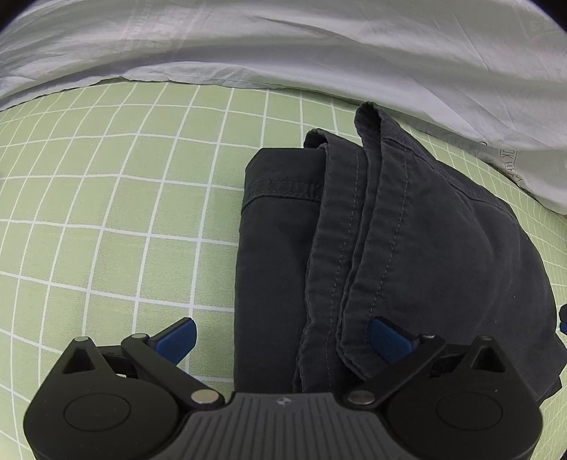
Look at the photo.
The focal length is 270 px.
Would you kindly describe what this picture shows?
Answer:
A folded dark grey garment lies on a green cloth with white checked lines, with white fabric along the top and black gripper fingers with blue parts at the bottom.
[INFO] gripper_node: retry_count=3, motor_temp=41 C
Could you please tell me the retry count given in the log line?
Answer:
The retry count is 3.
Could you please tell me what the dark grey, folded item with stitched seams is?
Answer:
A folded piece of clothing
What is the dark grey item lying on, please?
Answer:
It is lying on a green cloth with a pattern of white lines.
Please identify which of the point at (223, 212) and the point at (125, 279) is nearest the camera.
Answer:
The nearer one is the point at (125, 279).
